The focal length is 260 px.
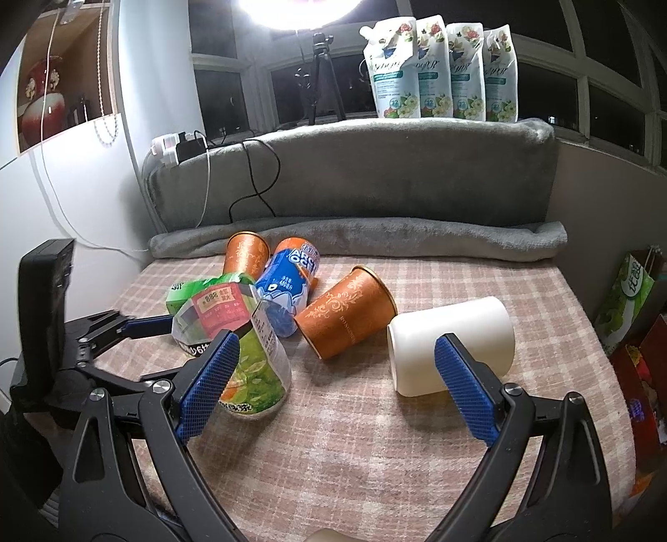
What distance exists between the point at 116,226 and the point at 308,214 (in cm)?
48.2

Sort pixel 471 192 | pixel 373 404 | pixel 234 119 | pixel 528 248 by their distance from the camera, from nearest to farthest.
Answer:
1. pixel 373 404
2. pixel 528 248
3. pixel 471 192
4. pixel 234 119

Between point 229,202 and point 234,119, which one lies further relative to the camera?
point 234,119

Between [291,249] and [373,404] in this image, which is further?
[291,249]

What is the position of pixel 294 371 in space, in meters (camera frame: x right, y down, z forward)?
(-0.041, 0.109, 0.243)

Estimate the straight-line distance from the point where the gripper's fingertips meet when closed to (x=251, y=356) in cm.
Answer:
8.0

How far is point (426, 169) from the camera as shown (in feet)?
1.159

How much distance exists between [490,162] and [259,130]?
1.074 metres

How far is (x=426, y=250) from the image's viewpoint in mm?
366

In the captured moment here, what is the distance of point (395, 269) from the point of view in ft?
1.194

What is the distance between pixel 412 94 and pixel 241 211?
397mm

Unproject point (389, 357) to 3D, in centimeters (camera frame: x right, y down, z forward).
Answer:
(5.4, 9.4, 24.1)

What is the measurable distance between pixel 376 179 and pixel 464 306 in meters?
0.257

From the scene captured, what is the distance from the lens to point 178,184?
0.471 metres

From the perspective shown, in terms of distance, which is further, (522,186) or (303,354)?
(522,186)

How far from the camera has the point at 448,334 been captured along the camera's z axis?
0.108 meters

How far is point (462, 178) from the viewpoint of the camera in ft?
1.132

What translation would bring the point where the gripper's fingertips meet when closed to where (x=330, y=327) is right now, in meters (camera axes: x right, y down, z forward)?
(-0.005, 0.021, 0.096)

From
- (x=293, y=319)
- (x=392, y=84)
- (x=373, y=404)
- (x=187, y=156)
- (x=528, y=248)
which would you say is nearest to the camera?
(x=373, y=404)

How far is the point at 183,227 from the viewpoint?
1.765 feet

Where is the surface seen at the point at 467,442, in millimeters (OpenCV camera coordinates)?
(105, 142, 147)

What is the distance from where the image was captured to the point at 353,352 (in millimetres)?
254

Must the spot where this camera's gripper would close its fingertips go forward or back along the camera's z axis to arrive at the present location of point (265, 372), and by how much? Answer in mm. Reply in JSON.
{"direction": "forward", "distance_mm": 54}

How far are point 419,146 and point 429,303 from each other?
0.225 m

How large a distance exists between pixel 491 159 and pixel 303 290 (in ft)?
1.089

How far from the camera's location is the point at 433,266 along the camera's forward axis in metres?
0.355

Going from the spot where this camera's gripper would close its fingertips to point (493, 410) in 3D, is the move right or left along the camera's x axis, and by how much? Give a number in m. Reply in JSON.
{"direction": "right", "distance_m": 0.050}
